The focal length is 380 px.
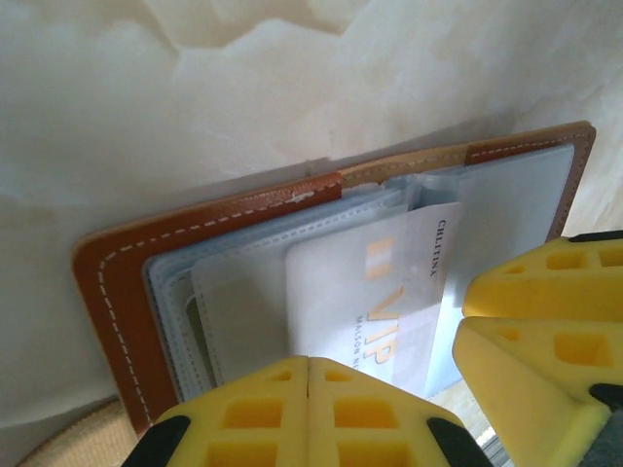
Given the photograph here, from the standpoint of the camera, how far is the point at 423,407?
6.6 centimetres

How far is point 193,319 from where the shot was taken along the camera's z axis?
78 mm

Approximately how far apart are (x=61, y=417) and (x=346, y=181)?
81mm

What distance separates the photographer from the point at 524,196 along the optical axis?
122mm

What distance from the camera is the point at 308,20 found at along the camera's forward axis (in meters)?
0.07

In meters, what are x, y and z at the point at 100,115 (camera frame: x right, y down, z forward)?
(-0.033, -0.020, 0.061)

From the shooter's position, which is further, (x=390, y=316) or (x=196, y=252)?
(x=390, y=316)

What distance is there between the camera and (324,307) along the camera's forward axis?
95 mm

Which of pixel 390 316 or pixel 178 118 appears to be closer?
pixel 178 118

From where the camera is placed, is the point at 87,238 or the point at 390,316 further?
the point at 390,316

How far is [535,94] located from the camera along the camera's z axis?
0.416ft

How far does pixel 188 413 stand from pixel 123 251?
30mm

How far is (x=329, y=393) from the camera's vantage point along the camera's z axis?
71 mm

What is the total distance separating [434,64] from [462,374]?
83mm

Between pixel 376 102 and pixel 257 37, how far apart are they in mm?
34

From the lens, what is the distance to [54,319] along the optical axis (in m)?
0.07

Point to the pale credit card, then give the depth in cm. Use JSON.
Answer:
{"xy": [389, 293], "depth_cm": 10.6}

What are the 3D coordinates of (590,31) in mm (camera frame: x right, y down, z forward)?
(97, -70, 129)
